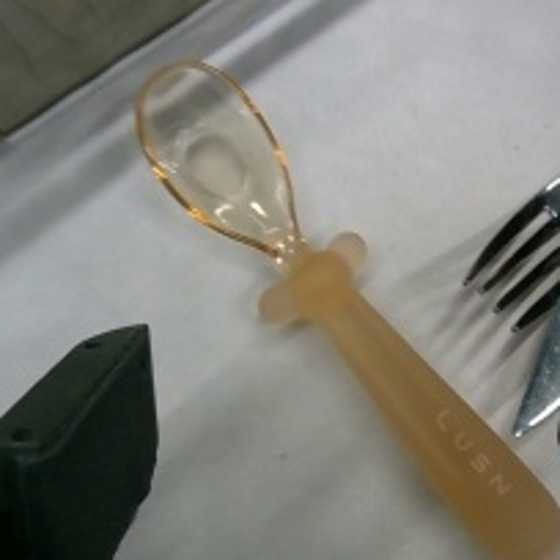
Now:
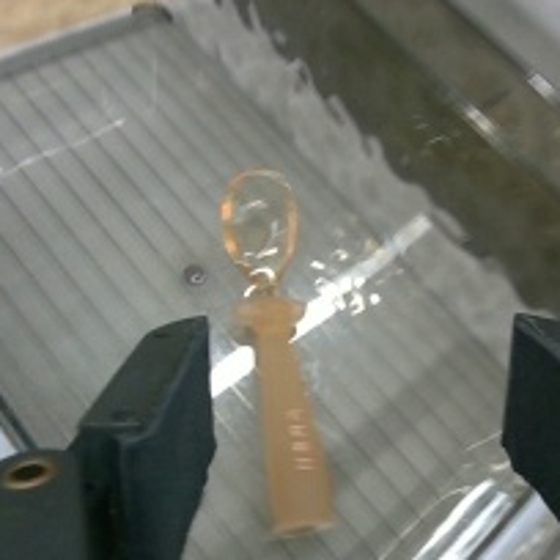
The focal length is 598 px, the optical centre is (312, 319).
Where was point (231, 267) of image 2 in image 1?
moved
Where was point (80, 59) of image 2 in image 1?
out of view
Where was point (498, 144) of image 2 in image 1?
out of view
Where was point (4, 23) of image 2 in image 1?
out of view
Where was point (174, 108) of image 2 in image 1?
out of view
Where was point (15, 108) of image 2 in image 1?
out of view
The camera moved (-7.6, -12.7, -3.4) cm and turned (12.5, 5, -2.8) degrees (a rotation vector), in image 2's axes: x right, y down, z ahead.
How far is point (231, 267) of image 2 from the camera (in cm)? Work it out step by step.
Same point in image 1: it moved, so can't triangulate
Estimated depth ≈ 22.6 cm
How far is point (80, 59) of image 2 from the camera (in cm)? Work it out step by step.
Same point in image 1: out of view, so can't triangulate
Estimated depth ≈ 25.4 cm
